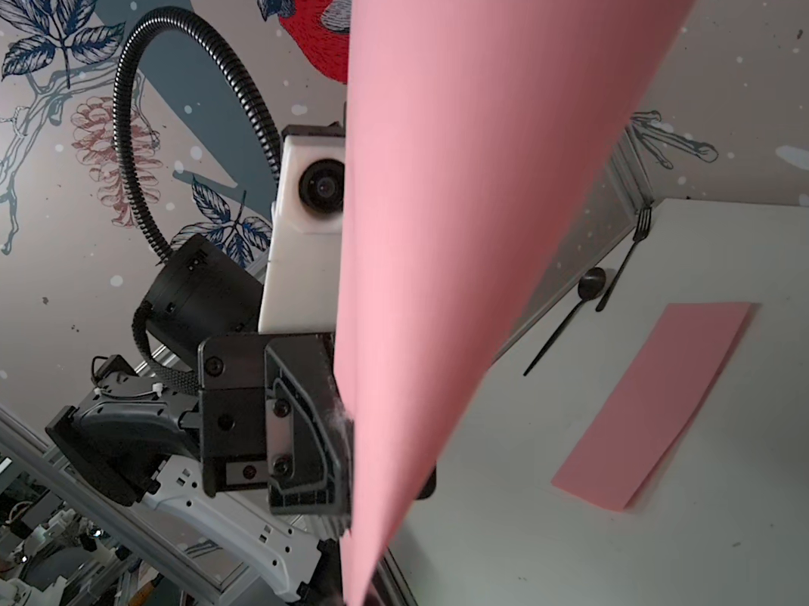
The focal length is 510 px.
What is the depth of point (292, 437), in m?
0.204
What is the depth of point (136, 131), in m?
0.708
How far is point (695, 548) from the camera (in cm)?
48.0
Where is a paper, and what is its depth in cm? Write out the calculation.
Pixel: (665, 384)
Edge pixels: (623, 375), (689, 419)
Apparent span = √((689 − 623)² + (419 − 375)²) = 79 px
Real span ≈ 9.4 cm
Depth = focal length × real span ÷ apparent span = 510 × 9.4 ÷ 79 = 60.7 cm
